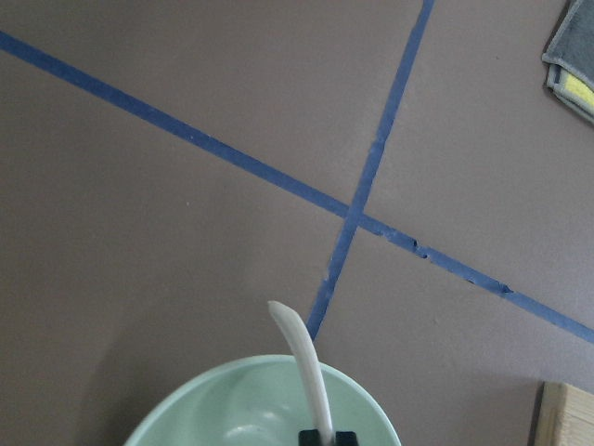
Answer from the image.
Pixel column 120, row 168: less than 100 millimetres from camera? no
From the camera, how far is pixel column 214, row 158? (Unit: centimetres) 26.3 centimetres
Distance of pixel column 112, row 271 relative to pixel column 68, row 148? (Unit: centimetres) 7.3 centimetres
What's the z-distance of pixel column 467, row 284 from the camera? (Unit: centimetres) 30.1 centimetres
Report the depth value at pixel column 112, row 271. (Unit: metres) 0.233 metres
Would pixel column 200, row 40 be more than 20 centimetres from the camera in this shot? yes
